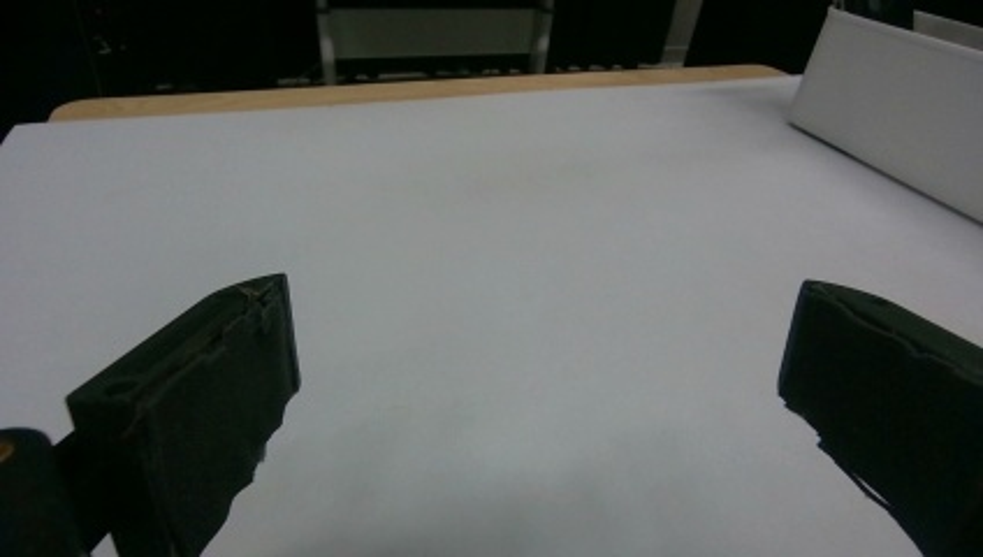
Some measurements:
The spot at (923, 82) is 2.7 in above the tabletop.
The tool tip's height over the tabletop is 3.3 in.
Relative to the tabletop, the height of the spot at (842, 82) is 2.0 in.
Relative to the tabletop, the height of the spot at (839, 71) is 2.2 in.
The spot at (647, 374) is 0.0 in above the tabletop.
